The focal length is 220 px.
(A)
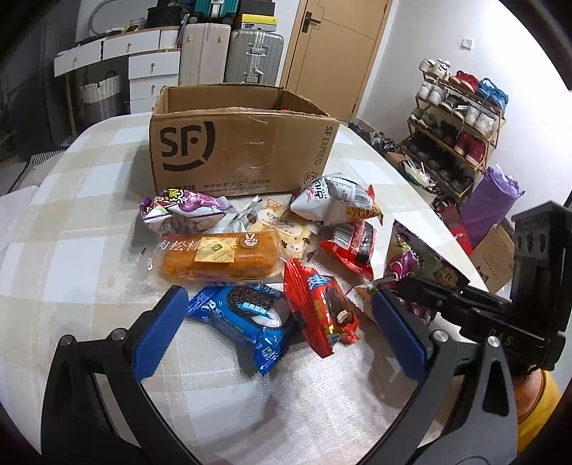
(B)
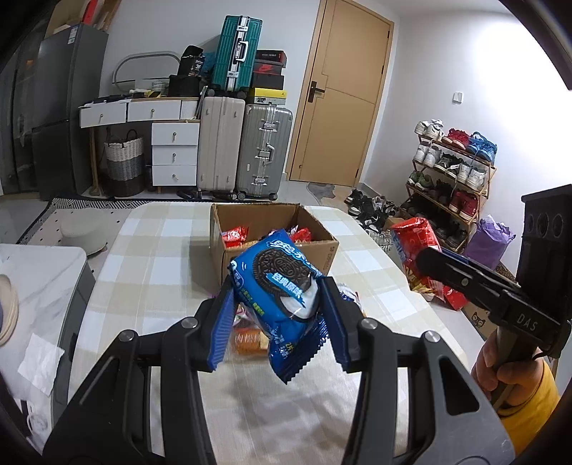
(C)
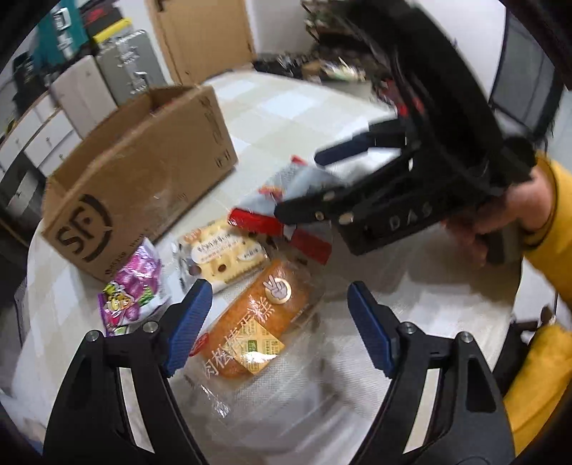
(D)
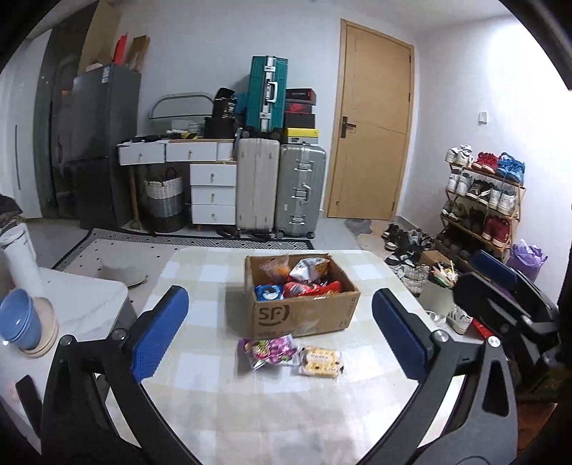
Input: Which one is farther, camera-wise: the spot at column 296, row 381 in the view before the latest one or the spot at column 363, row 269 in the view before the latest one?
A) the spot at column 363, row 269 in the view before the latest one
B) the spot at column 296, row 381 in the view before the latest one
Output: A
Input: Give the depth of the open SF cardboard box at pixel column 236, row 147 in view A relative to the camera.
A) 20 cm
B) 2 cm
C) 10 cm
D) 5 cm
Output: A
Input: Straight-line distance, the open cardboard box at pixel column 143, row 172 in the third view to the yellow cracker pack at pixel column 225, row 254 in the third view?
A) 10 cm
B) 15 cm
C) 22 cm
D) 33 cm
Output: A
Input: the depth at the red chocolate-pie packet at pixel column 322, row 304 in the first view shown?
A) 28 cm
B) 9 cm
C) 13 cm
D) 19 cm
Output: C
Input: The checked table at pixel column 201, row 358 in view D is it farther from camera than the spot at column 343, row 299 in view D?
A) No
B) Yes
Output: A
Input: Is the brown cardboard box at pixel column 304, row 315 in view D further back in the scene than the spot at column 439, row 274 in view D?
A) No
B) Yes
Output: A
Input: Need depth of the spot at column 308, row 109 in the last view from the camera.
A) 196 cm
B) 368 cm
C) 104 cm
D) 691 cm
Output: A
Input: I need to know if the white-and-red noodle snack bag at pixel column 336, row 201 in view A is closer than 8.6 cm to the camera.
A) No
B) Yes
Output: A
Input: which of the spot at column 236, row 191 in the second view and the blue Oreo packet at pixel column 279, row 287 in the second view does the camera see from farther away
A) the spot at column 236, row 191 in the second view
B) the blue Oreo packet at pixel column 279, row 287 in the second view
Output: A
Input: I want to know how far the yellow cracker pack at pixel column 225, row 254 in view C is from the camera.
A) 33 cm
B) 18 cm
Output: B
